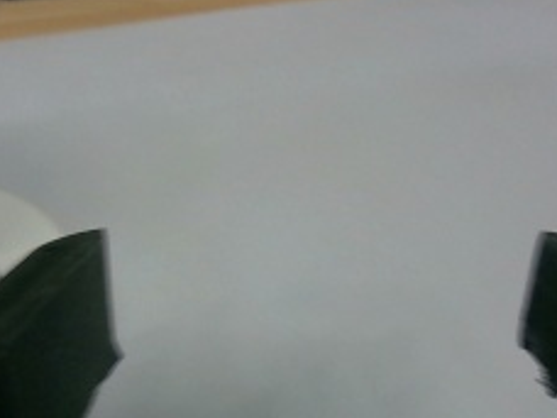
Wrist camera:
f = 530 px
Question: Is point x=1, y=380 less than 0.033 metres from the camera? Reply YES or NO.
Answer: NO.

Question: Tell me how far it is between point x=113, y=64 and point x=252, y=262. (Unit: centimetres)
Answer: 16.5 centimetres.

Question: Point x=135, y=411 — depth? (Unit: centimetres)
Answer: 16.5 centimetres.

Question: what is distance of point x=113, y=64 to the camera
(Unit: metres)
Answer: 0.312 metres.

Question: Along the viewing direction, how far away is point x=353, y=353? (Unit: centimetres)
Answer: 19.2 centimetres.

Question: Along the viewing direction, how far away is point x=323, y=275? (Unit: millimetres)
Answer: 218 millimetres.

